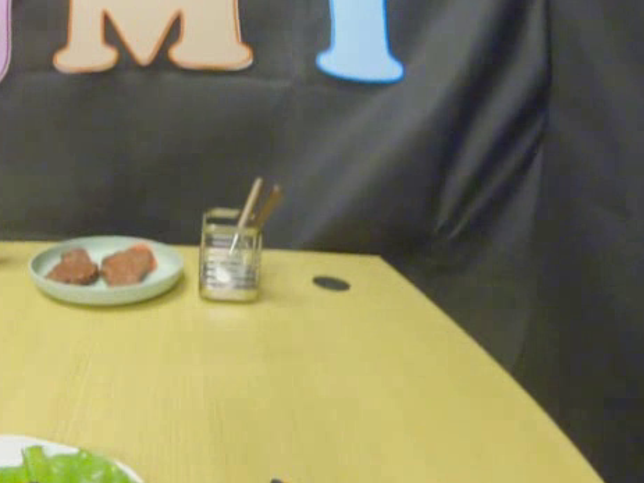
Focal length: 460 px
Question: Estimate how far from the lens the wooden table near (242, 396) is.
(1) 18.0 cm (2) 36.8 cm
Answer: 2

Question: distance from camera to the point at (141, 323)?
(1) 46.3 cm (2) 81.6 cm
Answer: 1

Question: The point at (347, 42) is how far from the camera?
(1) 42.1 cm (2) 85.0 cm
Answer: 2

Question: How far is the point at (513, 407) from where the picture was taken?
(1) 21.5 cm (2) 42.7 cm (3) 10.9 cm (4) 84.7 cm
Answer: 2

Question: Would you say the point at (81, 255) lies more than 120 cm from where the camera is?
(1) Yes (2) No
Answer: 2

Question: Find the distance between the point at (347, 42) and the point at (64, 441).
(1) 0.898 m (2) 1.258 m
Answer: 1

